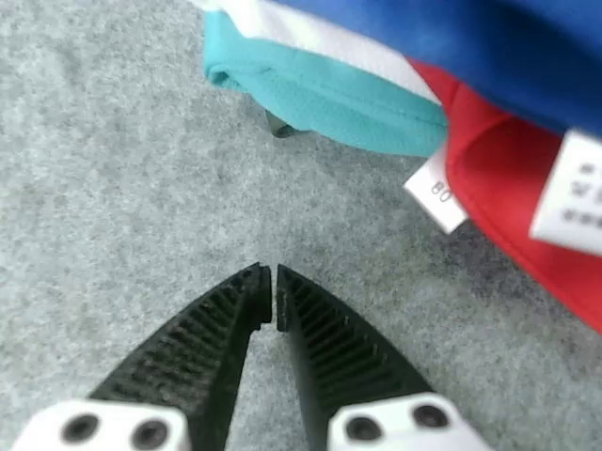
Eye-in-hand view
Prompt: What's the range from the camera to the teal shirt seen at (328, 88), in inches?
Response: I'd say 4.1 inches.

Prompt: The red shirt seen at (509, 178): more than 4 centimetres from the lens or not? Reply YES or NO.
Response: YES

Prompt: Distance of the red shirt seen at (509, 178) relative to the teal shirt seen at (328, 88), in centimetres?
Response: They're about 4.8 centimetres apart.

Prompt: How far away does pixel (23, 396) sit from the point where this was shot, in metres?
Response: 0.130 metres from the camera.

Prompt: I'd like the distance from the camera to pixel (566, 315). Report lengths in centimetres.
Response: Approximately 13.7 centimetres.

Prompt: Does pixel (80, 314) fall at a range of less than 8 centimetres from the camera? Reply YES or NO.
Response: NO

